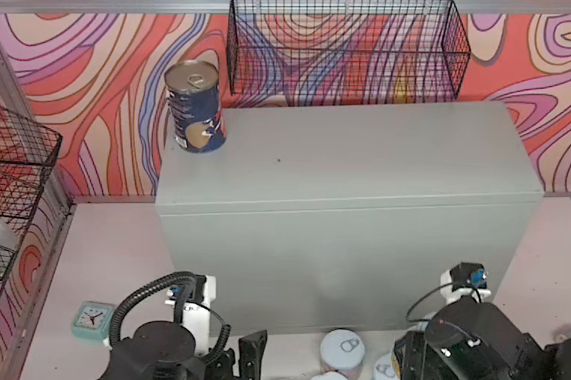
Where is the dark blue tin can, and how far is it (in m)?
(192, 85), 0.734 m
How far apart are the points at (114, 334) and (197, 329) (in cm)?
12.3
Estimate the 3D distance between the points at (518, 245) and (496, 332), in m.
0.426
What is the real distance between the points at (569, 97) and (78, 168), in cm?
103.4
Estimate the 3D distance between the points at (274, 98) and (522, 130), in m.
0.523
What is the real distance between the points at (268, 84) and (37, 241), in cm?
59.1
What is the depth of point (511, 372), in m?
0.474
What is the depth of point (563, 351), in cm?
49.0
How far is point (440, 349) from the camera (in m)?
0.497
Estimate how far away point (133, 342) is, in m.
0.491
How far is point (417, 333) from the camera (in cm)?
61.4
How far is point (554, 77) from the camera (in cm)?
106.0
